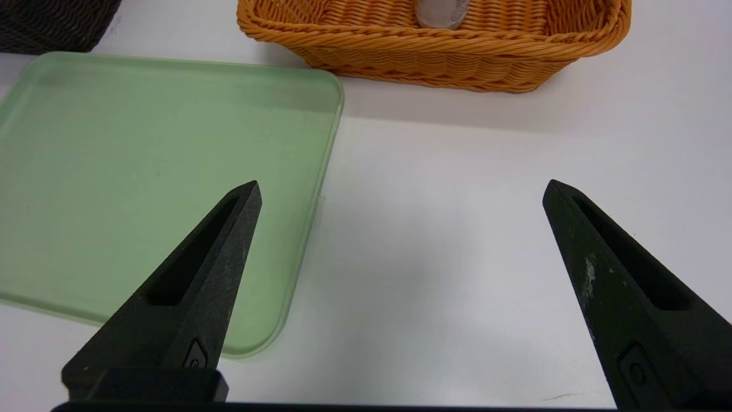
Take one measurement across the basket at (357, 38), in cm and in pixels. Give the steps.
Actual size ≈ 24.9 cm
Edges: (284, 46), (614, 46)
Apparent size = 614 − 284 = 330 px
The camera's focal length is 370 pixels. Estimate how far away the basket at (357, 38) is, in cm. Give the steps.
Depth = focal length × actual size / apparent size = 370 × 24.9 / 330 = 27.9 cm
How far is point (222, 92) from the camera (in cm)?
38.4
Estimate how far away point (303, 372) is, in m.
0.272
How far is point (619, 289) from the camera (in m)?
0.080
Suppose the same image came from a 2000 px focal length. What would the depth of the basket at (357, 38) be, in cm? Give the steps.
Depth = focal length × actual size / apparent size = 2000 × 24.9 / 330 = 150.9 cm
